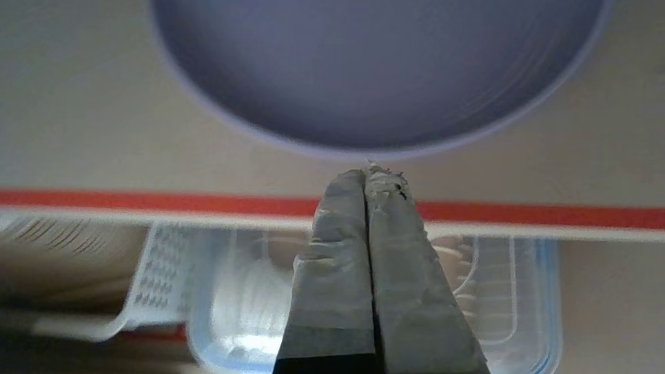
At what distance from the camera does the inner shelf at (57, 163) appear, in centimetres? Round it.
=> 22 centimetres.
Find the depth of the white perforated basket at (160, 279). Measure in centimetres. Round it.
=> 46 centimetres.
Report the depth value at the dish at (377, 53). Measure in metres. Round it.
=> 0.22 metres.
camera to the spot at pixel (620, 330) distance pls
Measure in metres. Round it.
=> 0.29 metres.
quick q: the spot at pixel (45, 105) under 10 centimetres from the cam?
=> No.
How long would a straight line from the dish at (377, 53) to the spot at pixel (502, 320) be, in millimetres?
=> 253 millimetres.
